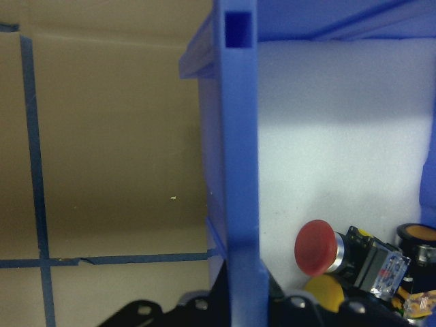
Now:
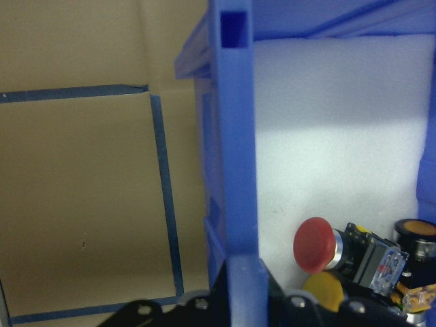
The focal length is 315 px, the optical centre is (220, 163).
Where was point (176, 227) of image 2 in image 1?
[43, 185]
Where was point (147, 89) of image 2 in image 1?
[17, 29]
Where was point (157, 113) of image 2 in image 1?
[28, 57]
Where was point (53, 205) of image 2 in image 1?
out of view
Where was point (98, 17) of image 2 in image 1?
out of view
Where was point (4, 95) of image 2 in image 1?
out of view
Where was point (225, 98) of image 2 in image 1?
moved
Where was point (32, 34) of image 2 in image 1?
out of view
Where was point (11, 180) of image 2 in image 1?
out of view
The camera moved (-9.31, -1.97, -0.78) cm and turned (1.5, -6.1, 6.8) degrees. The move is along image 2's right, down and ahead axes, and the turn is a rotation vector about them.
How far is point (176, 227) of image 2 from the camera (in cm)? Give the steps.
In image 1: (43, 185)
Lens distortion: small
Corrected for the turn = (43, 185) rotated by (-1.5, 6.1, -6.8) degrees = (88, 210)
Parallax in x = 88 − 176 = -88 px
Pixels from centre = 88 − 220 = -132 px
Depth = (focal length × move right − pixels from centre × move ahead) ÷ parallax = (315 × (-9.31) − (-132) × (-0.78)) ÷ (-88) = (-2932.65 − 102.96) ÷ (-88) = -3035.61 ÷ (-88) = 34.5 cm
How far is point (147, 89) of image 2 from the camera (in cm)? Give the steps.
In image 1: (17, 29)
Lens distortion: small
Corrected for the turn = (17, 29) rotated by (-1.5, 6.1, -6.8) degrees = (51, 68)
Parallax in x = 51 − 147 = -96 px
Pixels from centre = 51 − 220 = -169 px
Depth = (focal length × move right − pixels from centre × move ahead) ÷ parallax = (315 × (-9.31) − (-169) × (-0.78)) ÷ (-96) = (-2932.65 − 131.82) ÷ (-96) = -3064.47 ÷ (-96) = 31.9 cm
